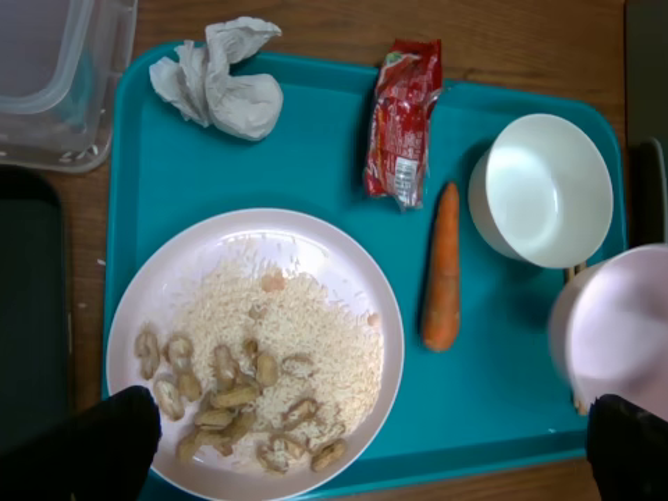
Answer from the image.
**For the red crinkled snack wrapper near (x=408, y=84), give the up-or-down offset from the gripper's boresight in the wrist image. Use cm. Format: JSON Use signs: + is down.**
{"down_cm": -3.6}

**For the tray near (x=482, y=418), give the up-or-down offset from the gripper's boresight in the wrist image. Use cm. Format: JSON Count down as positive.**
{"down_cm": 20.4}

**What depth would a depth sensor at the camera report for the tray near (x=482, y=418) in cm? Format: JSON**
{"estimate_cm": 35.8}

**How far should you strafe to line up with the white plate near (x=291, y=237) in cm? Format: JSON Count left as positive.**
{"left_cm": 5.6}

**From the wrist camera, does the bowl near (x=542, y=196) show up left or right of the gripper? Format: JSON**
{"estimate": "right"}

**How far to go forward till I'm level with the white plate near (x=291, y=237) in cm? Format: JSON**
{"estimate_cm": 21.1}

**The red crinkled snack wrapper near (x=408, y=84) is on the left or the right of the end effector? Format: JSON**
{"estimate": "right"}

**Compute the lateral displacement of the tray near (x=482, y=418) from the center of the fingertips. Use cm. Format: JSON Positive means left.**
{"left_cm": -8.6}

